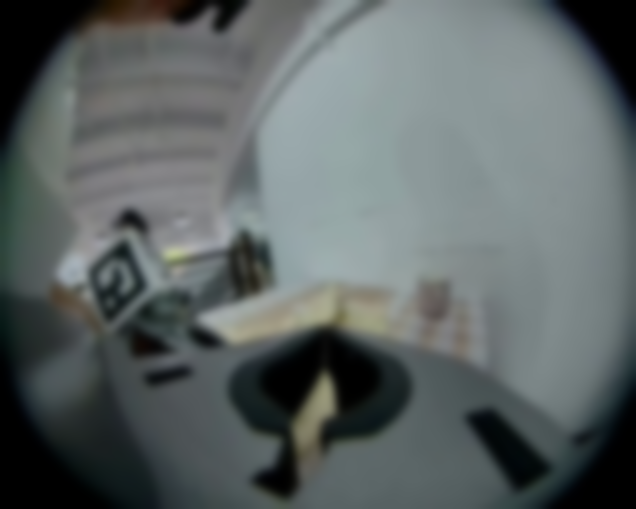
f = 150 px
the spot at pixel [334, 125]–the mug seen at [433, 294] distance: 72.2 cm.
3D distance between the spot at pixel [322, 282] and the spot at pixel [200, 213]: 605.5 cm.
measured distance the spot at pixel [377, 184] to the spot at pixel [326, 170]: 26.7 cm.
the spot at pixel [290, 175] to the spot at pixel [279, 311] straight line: 76.4 cm.
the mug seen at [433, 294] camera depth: 28.6 cm.
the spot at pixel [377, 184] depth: 47.1 cm.
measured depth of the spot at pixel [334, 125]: 53.7 cm.
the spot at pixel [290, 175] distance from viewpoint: 84.3 cm.
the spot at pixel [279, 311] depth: 47.3 cm.
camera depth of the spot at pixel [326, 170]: 62.6 cm.
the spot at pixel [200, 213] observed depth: 447.6 cm.
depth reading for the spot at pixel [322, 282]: 71.6 cm.
